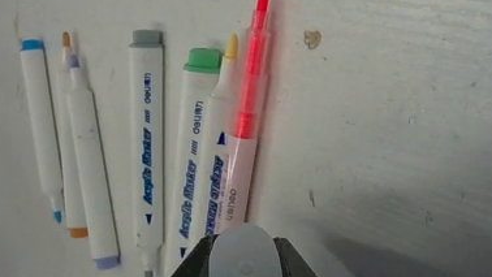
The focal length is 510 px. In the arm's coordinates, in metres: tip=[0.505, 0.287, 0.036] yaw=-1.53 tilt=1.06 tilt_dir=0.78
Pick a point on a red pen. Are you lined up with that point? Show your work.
Red pen: pixel (242, 142)
Where the gripper would land if lowered straight down: (297, 211)
Gap right in the image ≈ -0.019 m
Gap up in the image ≈ 0.021 m
Image right, in the arm's axes = (cos(yaw), sin(yaw)) = (cos(-1.53), sin(-1.53)) = (0.041, -0.999)
Image up, in the arm's axes = (-sin(yaw), cos(yaw)) = (0.999, 0.041)
Move = gap right × image right + gap up × image up = -0.019 × (0.041, -0.999) + 0.021 × (0.999, 0.041) = (0.020, 0.020) m
Target = tip + move = (0.505, 0.287) + (0.020, 0.020) = (0.525, 0.307) m
Length of the move = √(0.020² + 0.020²) = 0.028 m
Lined up (within 0.02 m)? 0.028 ≥ 0.02, so no
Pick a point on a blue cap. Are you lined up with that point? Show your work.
Blue cap: pixel (30, 44)
Where the gripper would land if lowered straight down: (297, 211)
Gap right in the image ≈ -0.214 m
Gap up in the image ≈ 0.061 m
Image right, in the arm's axes = (cos(yaw), sin(yaw)) = (cos(-1.53), sin(-1.53)) = (0.041, -0.999)
Image up, in the arm's axes = (-sin(yaw), cos(yaw)) = (0.999, 0.041)
Move = gap right × image right + gap up × image up = -0.214 × (0.041, -0.999) + 0.061 × (0.999, 0.041) = (0.052, 0.216) m
Target = tip + move = (0.505, 0.287) + (0.052, 0.216) = (0.557, 0.503) m
Length of the move = √(0.052² + 0.216²) = 0.222 m
Lined up (within 0.02 m)? 0.222 ≥ 0.02, so no
